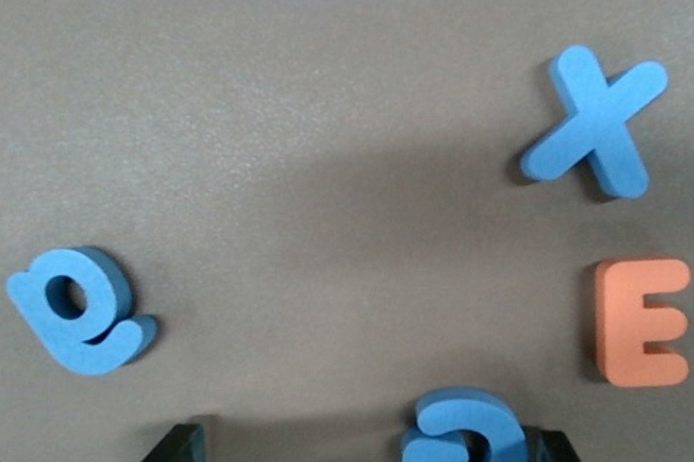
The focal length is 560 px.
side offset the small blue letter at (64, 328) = left 2.9 in
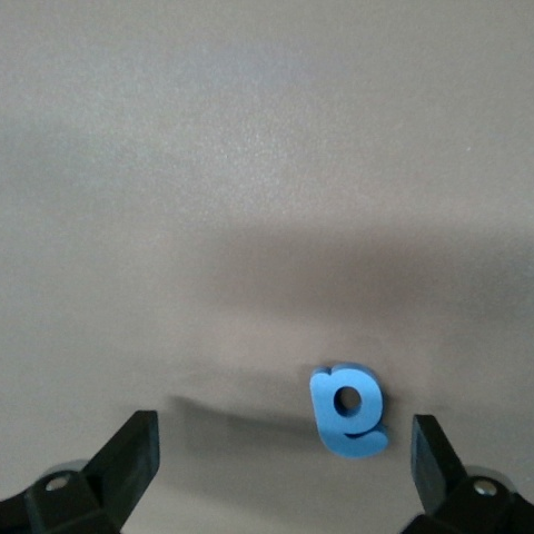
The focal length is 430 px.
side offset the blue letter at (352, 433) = right 1.0 in
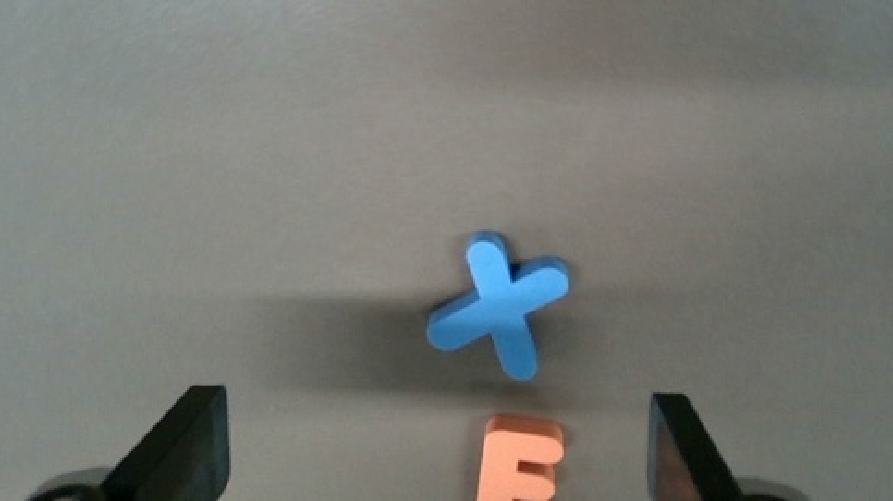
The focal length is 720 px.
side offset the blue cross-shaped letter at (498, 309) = right 0.5 in
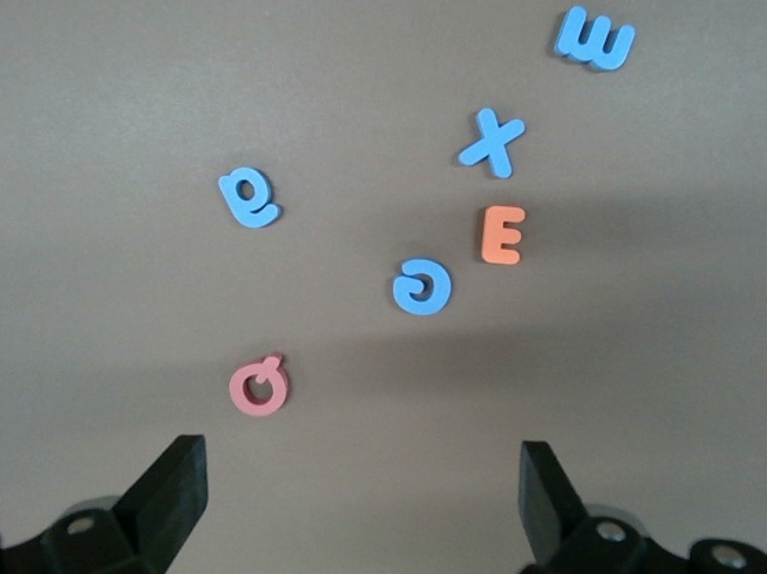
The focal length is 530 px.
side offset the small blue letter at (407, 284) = right 0.6 in
